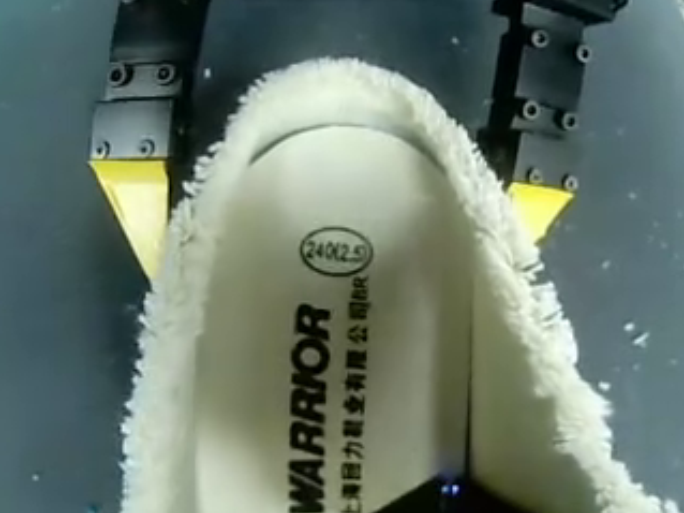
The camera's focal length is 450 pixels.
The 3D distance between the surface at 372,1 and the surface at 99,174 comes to 12.4 centimetres.
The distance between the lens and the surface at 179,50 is 9.3 centimetres.
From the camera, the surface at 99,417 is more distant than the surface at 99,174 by 2.4 centimetres.
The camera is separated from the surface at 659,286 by 14.6 centimetres.
